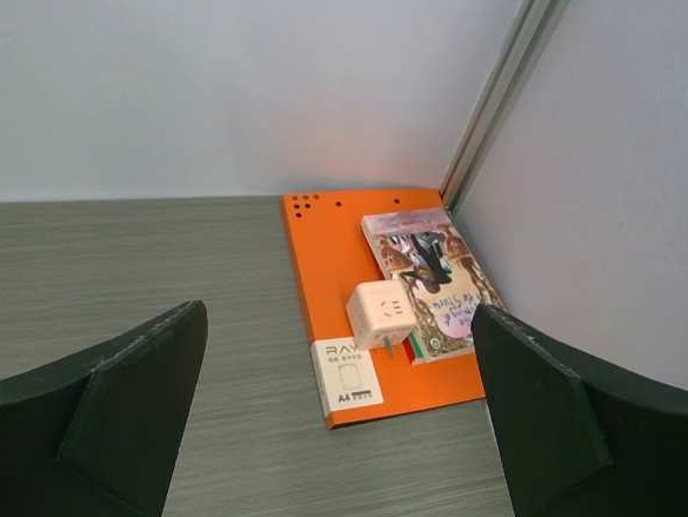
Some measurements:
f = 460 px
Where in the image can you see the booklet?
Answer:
<433, 278>
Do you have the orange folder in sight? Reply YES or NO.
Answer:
YES
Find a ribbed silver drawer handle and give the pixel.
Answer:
I'd need a view that shows the ribbed silver drawer handle, and this one doesn't.
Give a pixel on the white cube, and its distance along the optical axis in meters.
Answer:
<380, 315>, 0.482 m
